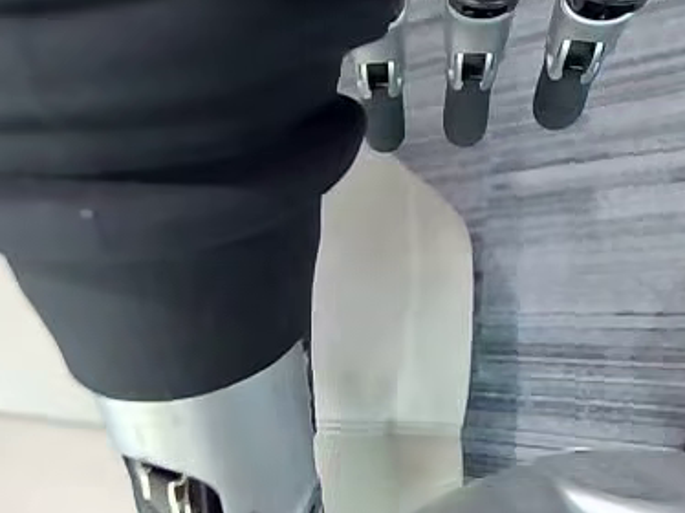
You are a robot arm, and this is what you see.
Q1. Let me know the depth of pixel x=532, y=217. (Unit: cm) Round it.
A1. About 68 cm

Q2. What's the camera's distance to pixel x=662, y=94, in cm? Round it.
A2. About 62 cm

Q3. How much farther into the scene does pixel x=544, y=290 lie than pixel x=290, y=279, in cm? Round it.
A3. About 58 cm

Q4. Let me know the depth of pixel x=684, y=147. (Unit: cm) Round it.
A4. About 60 cm

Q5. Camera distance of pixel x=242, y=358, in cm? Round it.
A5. About 6 cm

